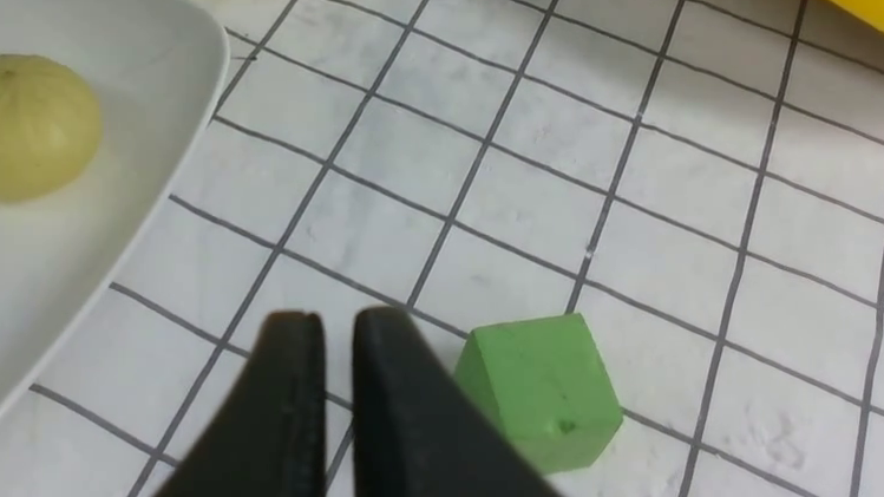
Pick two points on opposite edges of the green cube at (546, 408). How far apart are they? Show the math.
True size: about 4.9 cm
Opposite edges: (508, 323), (574, 470)
Size in the image = sqrt((574 - 508)^2 + (470 - 323)^2) = 161 px
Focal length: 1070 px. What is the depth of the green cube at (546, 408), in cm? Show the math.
Depth = focal length * true size / size in the image = 1070 * 4.9 / 161 = 32.6 cm
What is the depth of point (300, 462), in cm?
10.9
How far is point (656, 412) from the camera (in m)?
0.342
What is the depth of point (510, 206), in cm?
39.0
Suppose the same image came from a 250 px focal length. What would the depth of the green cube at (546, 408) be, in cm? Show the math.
Depth = focal length * true size / size in the image = 250 * 4.9 / 161 = 7.6 cm
